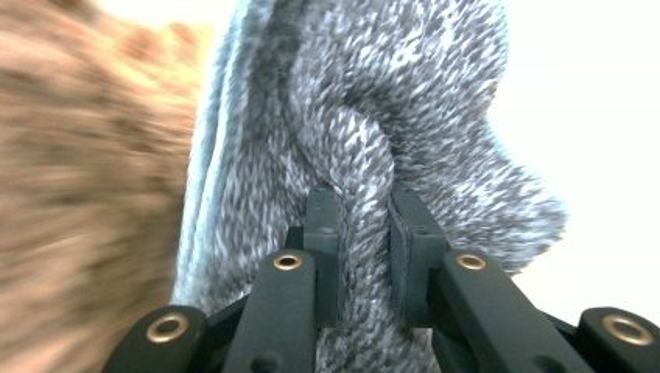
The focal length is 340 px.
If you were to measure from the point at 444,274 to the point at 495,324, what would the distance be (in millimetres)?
17

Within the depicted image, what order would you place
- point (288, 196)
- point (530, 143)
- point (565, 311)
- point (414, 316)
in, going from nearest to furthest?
point (414, 316)
point (288, 196)
point (565, 311)
point (530, 143)

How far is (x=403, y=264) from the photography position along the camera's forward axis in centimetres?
8.1

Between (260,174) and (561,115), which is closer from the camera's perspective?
(260,174)

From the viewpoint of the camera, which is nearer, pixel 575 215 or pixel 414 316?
pixel 414 316

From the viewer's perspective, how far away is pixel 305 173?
4.23 inches

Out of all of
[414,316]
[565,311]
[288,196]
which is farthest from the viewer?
[565,311]

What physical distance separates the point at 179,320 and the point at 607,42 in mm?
232

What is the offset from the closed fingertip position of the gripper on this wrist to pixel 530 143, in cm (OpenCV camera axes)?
(8.9, -2.7, 5.2)

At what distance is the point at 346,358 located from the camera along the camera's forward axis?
0.088 metres

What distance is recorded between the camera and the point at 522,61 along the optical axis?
0.177 meters

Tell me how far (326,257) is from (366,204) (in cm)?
2.3

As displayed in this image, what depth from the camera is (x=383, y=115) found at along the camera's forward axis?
111mm

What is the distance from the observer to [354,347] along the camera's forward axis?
0.291ft

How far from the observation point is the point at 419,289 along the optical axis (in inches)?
3.17

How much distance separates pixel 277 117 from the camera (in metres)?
0.102

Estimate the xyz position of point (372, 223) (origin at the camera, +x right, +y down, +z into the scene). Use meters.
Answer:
(0.012, 0.010, 0.093)

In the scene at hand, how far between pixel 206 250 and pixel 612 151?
0.611 feet

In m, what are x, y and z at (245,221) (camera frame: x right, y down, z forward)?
(-0.025, 0.010, 0.100)

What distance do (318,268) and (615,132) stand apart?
0.562ft

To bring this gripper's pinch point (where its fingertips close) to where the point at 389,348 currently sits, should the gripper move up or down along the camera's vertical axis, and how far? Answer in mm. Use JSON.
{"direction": "down", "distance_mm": 37}

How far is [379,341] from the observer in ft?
0.291

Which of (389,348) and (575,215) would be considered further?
(575,215)

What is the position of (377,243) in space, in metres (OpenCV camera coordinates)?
(0.013, 0.016, 0.093)

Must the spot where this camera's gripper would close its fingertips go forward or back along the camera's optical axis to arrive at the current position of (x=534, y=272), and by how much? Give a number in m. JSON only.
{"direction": "forward", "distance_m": 0.028}

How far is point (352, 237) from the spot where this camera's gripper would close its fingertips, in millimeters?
21
